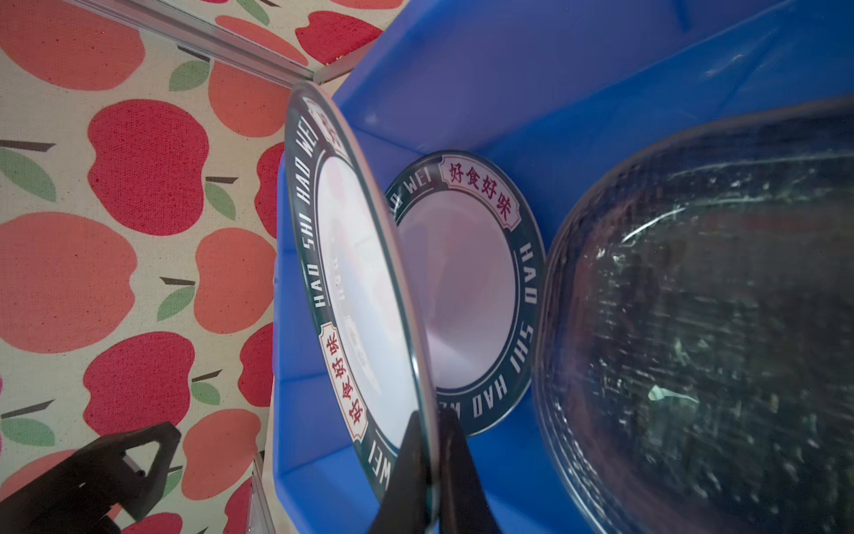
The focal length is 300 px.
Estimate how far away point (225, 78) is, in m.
0.484
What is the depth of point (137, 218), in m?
0.451
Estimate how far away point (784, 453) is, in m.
0.087
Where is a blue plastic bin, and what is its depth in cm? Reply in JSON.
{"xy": [547, 86], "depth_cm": 14.7}
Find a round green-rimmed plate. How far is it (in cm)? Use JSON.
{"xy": [464, 217], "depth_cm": 20.0}
